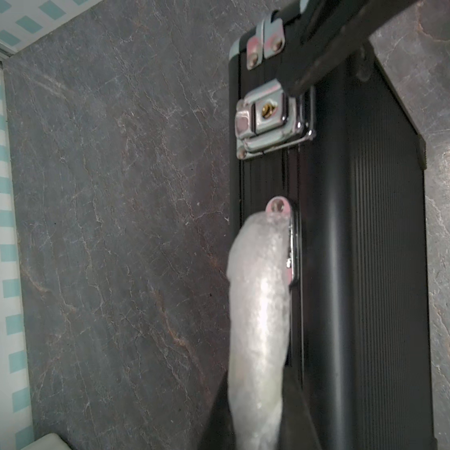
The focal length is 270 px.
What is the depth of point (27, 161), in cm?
47.3
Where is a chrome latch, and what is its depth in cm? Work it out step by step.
Pixel: (272, 118)
Edges: (234, 127), (313, 103)
Apparent size = √((313 - 234)² + (127 - 103)²) = 83 px
Physical size ≈ 3.7 cm
Depth = focal length × physical size / apparent size = 270 × 3.7 / 83 = 12.0 cm
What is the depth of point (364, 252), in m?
0.120
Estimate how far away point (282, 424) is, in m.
0.069
